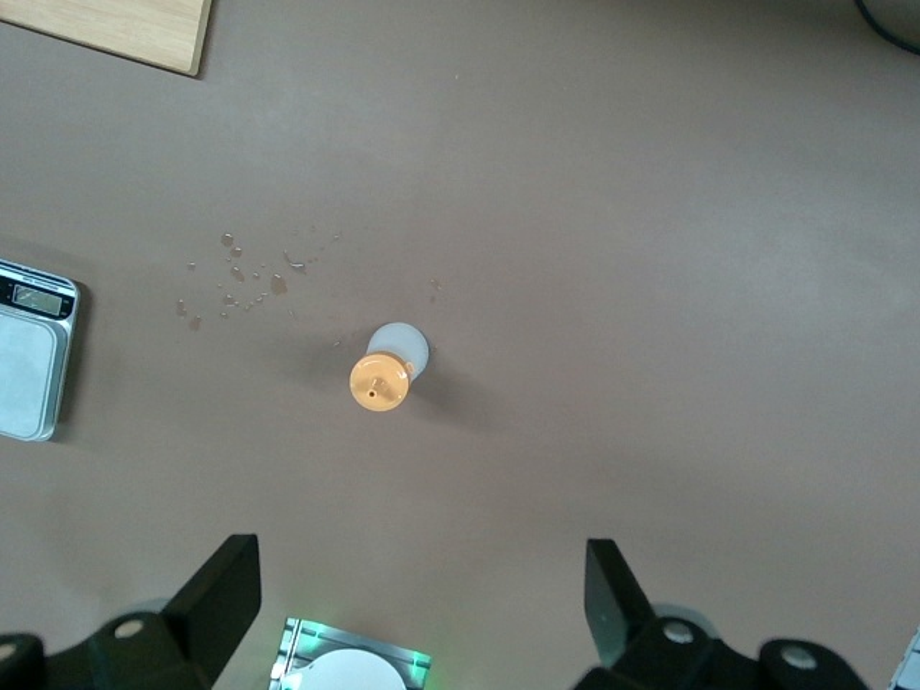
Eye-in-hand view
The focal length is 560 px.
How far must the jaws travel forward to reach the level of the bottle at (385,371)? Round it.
About 33 cm
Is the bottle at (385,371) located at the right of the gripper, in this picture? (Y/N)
N
